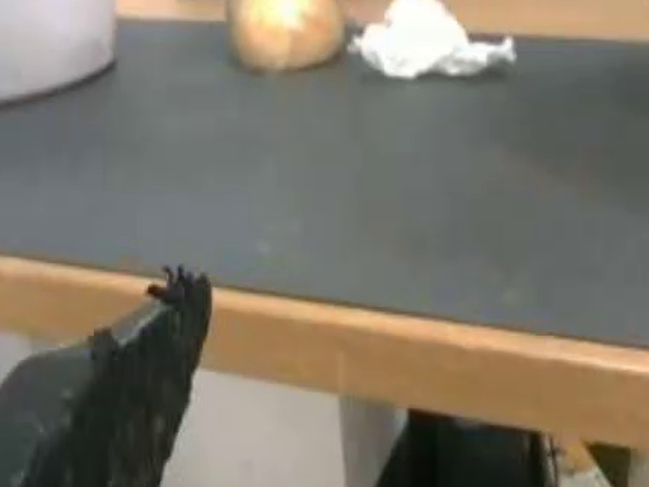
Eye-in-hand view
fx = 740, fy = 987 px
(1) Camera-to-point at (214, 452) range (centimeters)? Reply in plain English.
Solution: From the lens, the point at (214, 452) is about 134.9 cm away.
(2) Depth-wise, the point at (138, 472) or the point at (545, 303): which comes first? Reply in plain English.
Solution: Measured from the camera, the closer of the point at (138, 472) and the point at (545, 303) is the point at (138, 472).
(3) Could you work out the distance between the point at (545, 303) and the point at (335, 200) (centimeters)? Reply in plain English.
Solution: Straight-line distance, the point at (545, 303) to the point at (335, 200): 12.0 cm.
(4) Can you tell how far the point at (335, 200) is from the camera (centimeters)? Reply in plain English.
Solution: The point at (335, 200) sits 33.7 cm from the camera.
